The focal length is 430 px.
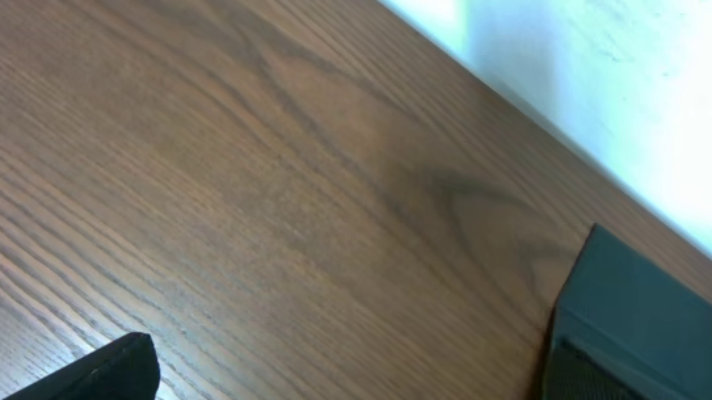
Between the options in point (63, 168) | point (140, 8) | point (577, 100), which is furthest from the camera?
point (577, 100)

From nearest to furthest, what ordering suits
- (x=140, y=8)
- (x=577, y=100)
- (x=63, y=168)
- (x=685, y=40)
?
(x=685, y=40)
(x=63, y=168)
(x=140, y=8)
(x=577, y=100)

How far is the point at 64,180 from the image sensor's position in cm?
29.6

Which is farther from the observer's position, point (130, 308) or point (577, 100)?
point (577, 100)

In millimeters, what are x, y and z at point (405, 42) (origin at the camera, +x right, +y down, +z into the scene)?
(42, -133, 363)

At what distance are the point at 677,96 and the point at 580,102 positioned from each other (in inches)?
2.65

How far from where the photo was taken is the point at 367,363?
0.312m

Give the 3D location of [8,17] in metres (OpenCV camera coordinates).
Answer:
(-0.256, -0.134, 0.308)

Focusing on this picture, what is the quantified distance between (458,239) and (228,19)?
25.4cm

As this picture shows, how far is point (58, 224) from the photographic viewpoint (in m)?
0.290

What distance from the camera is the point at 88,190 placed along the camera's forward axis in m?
0.297

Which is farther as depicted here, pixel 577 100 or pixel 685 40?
pixel 577 100

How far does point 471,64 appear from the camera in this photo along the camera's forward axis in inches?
14.95

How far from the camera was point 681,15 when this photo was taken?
0.259 m

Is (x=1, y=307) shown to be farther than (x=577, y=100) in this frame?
No

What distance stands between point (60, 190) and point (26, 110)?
0.064 metres

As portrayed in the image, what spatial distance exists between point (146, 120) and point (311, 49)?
13.9 centimetres

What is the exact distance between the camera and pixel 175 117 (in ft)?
1.042

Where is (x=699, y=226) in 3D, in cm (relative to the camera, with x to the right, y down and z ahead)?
(30.4, 2.3, 37.8)

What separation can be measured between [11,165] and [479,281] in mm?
354

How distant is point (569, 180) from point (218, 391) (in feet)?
1.074

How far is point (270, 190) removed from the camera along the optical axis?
321 mm

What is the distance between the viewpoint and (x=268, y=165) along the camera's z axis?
0.324 meters
